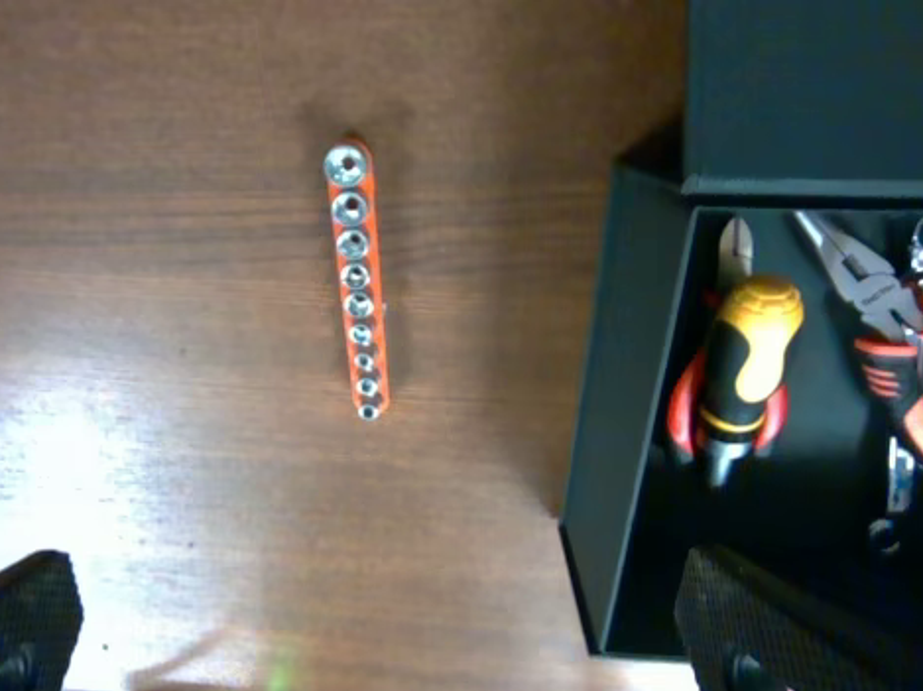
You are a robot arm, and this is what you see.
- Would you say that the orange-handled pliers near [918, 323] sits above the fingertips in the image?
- Yes.
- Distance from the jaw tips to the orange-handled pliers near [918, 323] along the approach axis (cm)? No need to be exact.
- Close to 16 cm.
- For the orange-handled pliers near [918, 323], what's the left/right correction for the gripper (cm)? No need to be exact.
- From here, 21 cm right.
